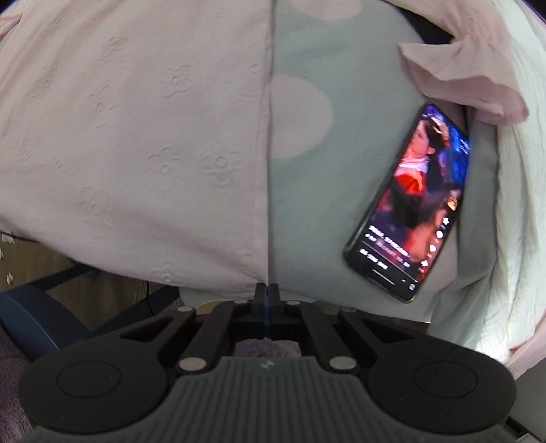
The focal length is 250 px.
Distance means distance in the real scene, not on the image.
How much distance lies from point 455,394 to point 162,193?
0.180 m

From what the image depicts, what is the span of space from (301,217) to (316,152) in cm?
4.7

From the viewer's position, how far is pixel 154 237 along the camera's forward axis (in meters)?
0.166

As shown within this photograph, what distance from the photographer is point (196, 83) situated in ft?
0.527

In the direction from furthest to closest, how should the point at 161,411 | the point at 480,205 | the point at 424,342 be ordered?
the point at 480,205
the point at 424,342
the point at 161,411

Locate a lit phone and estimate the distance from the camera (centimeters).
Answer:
[419, 204], 16.4 centimeters

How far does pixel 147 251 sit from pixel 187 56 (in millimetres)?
155

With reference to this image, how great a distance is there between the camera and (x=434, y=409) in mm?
36

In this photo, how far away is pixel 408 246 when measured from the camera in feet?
0.540

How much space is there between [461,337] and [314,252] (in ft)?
0.461

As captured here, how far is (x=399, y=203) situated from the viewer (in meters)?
0.165

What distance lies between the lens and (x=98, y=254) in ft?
0.555

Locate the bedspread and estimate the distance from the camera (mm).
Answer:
(307, 204), 170 mm

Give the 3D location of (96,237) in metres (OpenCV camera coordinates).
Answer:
(-0.136, 0.006, 0.166)

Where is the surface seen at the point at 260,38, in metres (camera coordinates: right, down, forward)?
(-0.008, -0.157, 0.166)

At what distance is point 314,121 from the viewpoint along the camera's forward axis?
0.557 ft

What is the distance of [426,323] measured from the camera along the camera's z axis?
0.573 feet

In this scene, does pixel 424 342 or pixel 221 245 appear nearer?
pixel 424 342
